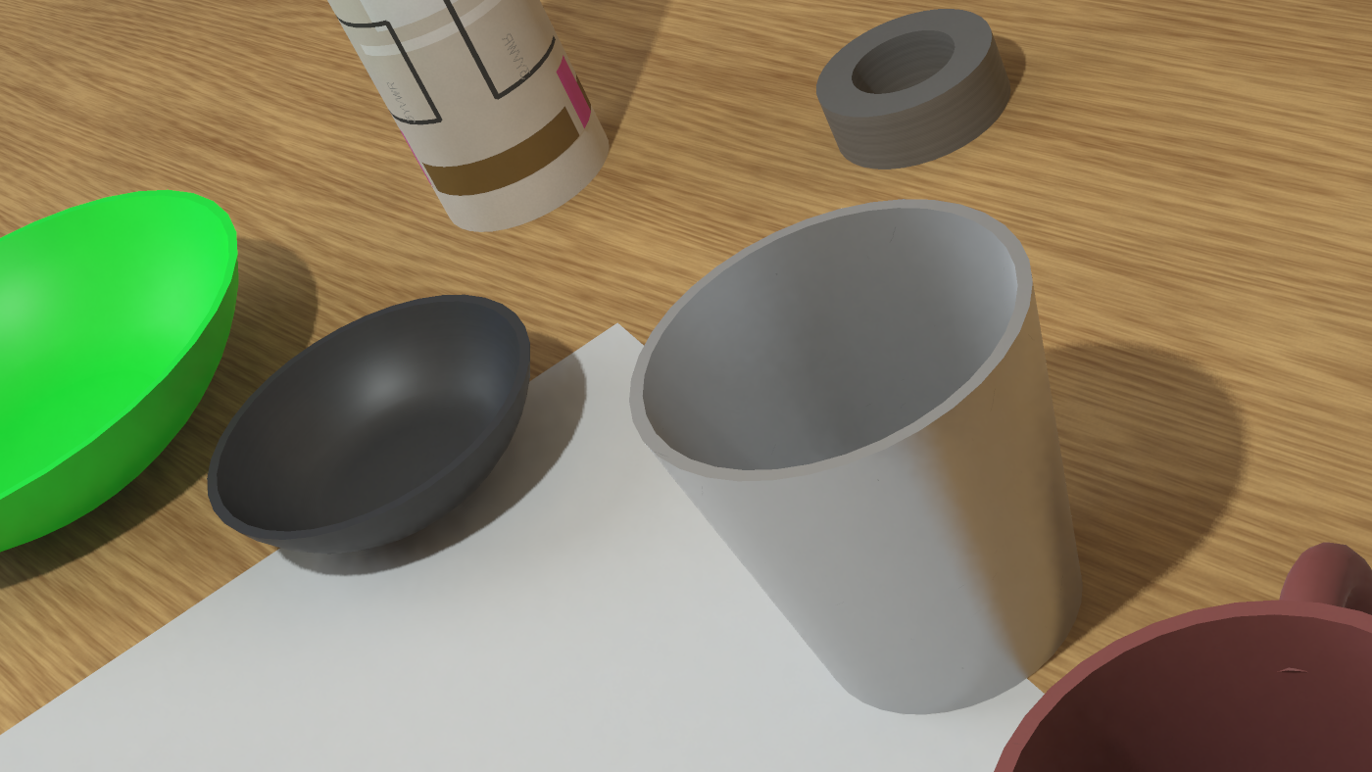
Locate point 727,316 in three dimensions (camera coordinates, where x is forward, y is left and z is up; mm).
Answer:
(463, -9, 15)

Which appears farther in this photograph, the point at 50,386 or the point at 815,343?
the point at 50,386

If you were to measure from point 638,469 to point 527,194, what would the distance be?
0.149 m

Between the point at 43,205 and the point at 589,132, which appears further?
the point at 43,205

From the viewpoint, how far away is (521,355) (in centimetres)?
57.3

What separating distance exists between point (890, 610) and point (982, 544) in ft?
0.076

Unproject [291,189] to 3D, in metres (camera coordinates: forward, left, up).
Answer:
(0.769, 0.142, 0.071)

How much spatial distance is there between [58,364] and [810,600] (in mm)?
377

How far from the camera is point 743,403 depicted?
468 mm

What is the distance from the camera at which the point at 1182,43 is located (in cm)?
61.5

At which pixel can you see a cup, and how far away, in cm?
[910, 516], 40.8 cm

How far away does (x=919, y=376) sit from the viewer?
47.6cm

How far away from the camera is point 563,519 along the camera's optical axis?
0.557 m

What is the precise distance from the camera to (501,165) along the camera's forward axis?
2.201 feet

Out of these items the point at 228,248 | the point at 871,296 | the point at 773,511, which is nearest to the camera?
the point at 773,511

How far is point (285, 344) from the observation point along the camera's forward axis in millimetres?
684

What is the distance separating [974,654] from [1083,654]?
2.7 cm

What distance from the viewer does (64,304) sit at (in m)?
0.726
